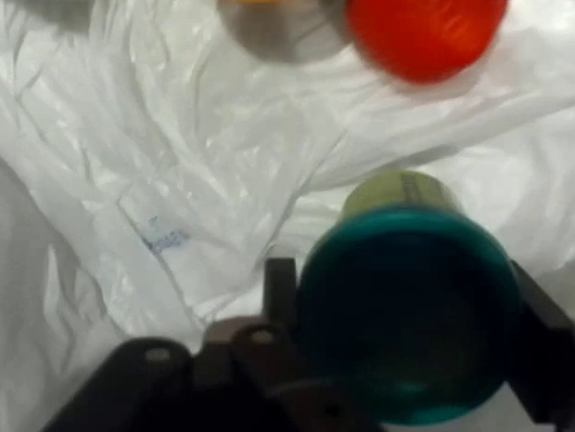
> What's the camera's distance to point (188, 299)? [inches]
9.6 inches.
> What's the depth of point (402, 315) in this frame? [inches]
5.8 inches.
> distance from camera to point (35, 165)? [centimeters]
23.9 centimeters.
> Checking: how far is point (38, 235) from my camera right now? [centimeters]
22.9 centimeters.
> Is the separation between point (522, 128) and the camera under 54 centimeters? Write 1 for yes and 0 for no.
1
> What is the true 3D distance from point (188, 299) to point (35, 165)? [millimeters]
72 millimeters.
